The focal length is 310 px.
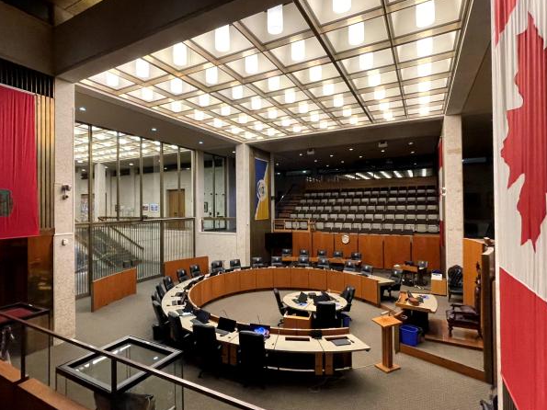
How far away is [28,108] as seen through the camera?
576cm

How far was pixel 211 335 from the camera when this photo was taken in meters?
5.42

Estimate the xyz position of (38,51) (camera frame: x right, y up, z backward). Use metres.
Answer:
(-4.79, 3.11, -5.88)

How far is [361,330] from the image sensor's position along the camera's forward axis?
8.03 meters

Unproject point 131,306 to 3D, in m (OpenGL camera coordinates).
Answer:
(-4.45, -3.18, -9.26)

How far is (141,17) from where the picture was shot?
4.99 metres

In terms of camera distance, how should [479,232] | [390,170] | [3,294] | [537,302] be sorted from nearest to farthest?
1. [537,302]
2. [3,294]
3. [479,232]
4. [390,170]

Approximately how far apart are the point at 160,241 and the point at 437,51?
11.7 m

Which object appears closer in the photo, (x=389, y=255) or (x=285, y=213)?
(x=389, y=255)

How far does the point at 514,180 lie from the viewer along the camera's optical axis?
2.28 meters

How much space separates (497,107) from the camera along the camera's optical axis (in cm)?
278

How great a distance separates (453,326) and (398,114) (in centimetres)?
706

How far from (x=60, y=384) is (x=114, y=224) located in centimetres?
858

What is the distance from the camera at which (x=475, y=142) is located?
1419 cm

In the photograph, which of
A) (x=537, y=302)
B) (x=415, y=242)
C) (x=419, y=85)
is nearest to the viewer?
(x=537, y=302)

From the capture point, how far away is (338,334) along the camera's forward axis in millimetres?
5974

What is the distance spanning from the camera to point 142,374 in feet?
9.54

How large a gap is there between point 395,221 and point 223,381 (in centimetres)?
1300

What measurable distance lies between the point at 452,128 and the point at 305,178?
14452 mm

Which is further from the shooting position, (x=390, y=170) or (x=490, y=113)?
(x=390, y=170)

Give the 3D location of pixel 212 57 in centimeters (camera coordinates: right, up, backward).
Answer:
(-132, 316, -647)

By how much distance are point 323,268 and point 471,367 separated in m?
6.09

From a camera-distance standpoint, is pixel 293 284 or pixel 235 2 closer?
pixel 235 2
